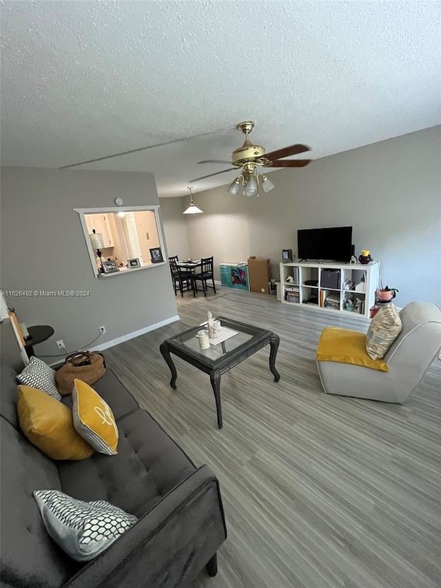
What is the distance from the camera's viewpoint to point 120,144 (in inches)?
93.4

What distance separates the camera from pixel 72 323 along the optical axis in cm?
331

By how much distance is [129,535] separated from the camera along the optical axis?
81 centimetres

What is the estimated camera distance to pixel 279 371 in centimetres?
262

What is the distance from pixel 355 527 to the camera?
4.22 feet

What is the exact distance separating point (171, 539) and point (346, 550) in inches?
36.9

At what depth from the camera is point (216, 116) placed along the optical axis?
78.3 inches

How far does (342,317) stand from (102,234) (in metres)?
4.11

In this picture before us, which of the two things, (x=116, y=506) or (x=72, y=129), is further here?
(x=72, y=129)

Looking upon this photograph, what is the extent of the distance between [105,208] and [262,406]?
316 cm

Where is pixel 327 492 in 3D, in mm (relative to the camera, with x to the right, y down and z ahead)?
(641, 1187, 1457)

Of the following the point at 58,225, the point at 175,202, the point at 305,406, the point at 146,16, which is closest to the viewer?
the point at 146,16

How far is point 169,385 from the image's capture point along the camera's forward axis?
2609 mm

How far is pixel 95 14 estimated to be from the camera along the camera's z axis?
989 millimetres

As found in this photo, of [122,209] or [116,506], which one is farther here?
[122,209]

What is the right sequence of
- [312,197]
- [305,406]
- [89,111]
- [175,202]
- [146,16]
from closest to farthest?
[146,16] → [89,111] → [305,406] → [312,197] → [175,202]

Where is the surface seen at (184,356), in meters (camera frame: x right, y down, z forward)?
(-0.33, 0.56, 2.21)

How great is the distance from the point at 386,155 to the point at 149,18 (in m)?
3.52

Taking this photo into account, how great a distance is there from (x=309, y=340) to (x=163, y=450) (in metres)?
2.40

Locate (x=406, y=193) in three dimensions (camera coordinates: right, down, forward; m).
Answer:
(2.51, -1.36, 3.28)

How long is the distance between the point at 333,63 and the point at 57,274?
3421 mm

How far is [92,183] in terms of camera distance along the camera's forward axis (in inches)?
127

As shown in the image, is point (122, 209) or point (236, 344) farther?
point (122, 209)
